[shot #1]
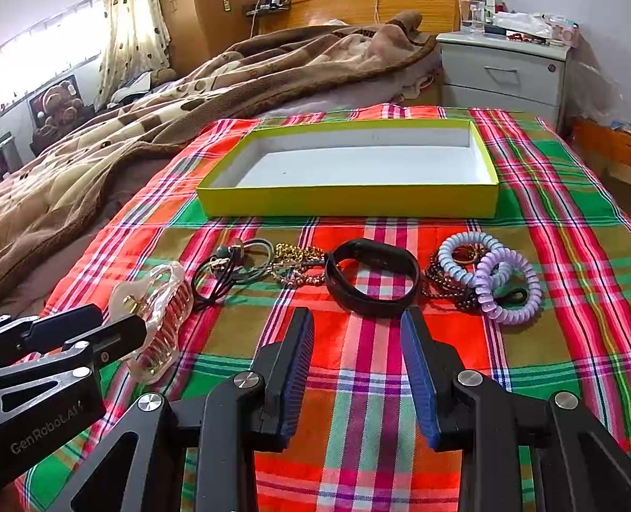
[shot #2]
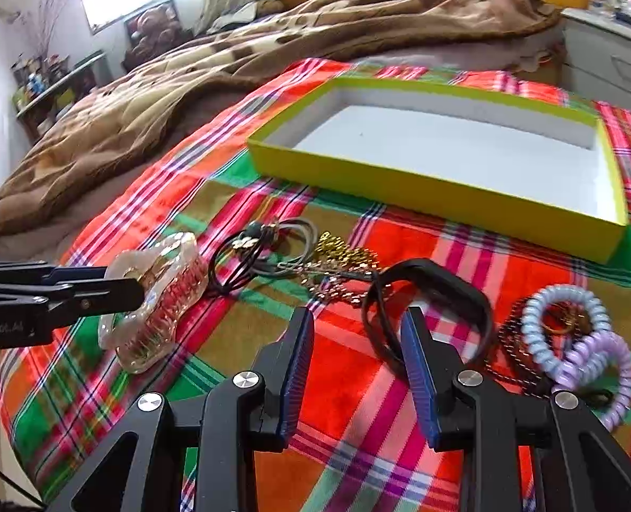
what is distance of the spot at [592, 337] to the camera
Around 97 mm.
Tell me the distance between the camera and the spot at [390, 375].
Around 141 mm.
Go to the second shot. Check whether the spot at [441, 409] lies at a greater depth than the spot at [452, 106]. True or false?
False.
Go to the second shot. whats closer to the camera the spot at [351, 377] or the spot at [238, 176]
The spot at [351, 377].
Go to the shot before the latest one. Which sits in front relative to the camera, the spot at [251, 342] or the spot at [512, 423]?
The spot at [512, 423].
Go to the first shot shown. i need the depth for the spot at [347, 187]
Around 257 mm.
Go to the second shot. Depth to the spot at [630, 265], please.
Around 131 mm.
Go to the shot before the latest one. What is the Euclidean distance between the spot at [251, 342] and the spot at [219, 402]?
Around 130 mm.
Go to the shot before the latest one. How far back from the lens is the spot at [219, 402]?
Around 73 mm.
